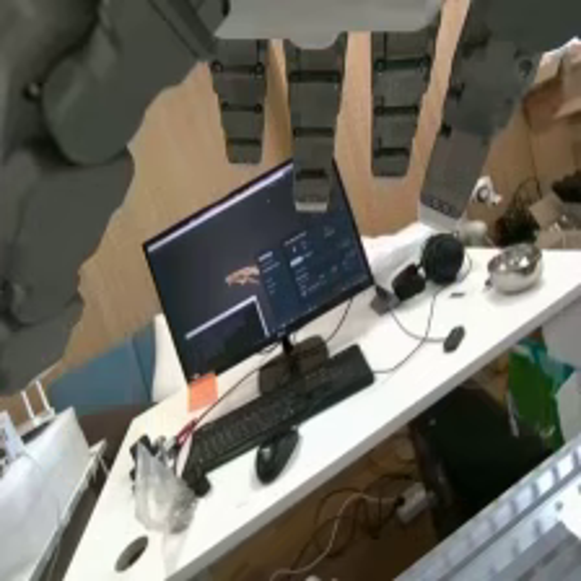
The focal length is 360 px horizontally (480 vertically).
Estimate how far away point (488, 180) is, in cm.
261.1
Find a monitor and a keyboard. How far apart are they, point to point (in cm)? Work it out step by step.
Monitor: pixel (239, 276), depth ≈ 93.9 cm
Keyboard: pixel (346, 374), depth ≈ 78.7 cm
Difference in the image plane ≈ 30.8 cm
Depth difference = 93.9 − 78.7 = 15.2 cm
Straight-line distance = √(difference in the image plane² + depth difference²) = √(30.8² + 15.2²) = 34.3 cm
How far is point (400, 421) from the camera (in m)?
0.626
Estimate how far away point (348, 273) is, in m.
0.955
